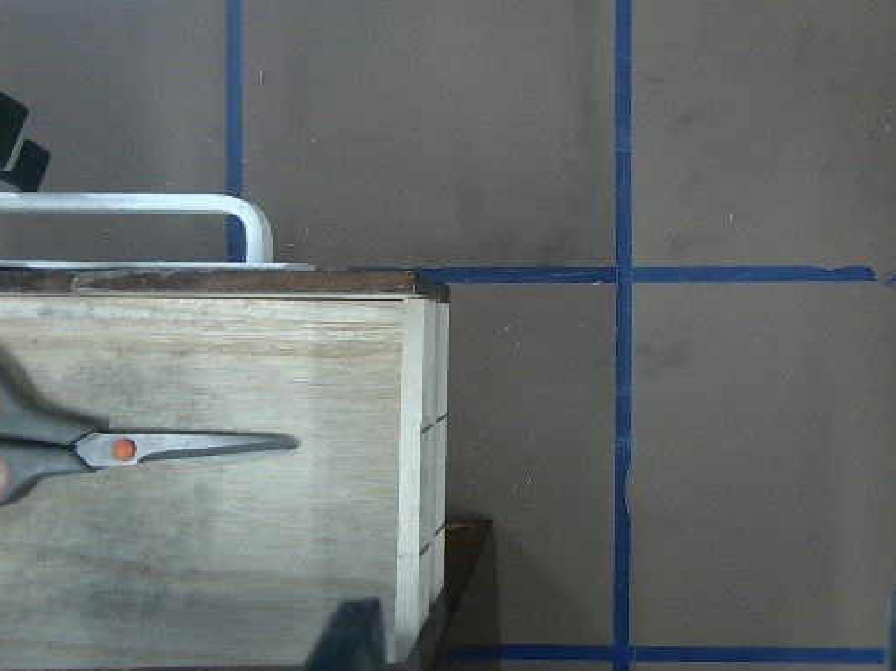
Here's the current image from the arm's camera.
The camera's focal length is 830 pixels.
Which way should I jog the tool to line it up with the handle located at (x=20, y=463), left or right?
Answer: Left.
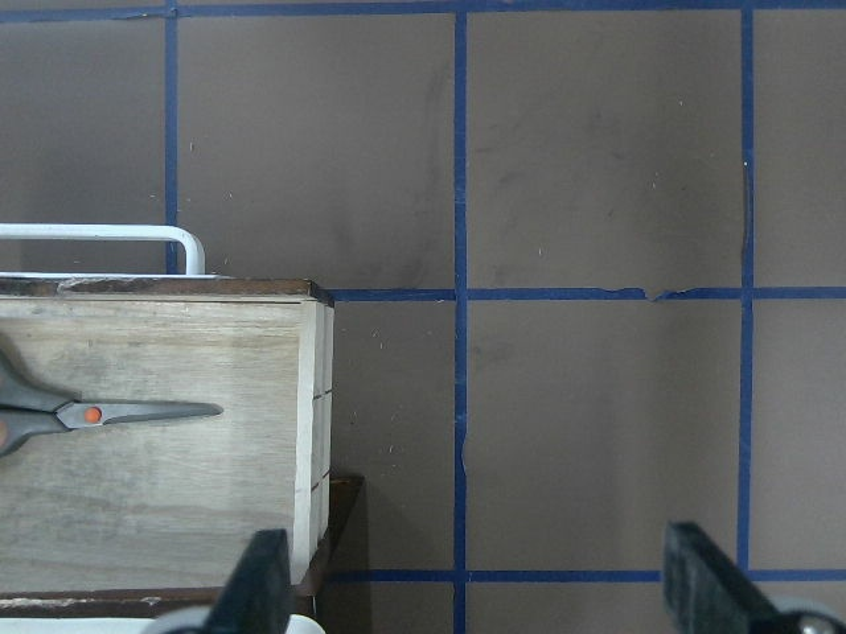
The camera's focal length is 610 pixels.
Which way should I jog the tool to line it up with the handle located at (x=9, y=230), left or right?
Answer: Left.
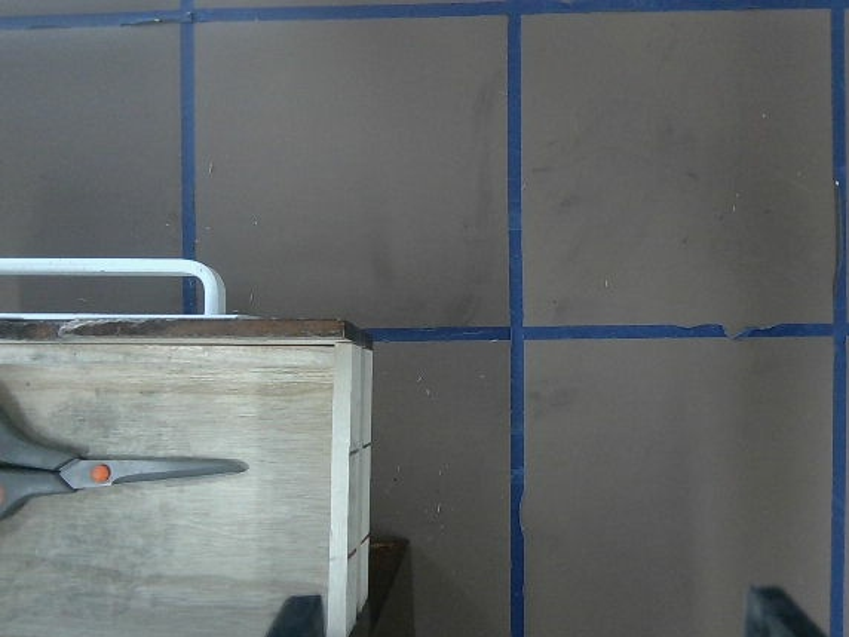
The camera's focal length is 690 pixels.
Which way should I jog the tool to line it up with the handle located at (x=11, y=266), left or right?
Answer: Left.
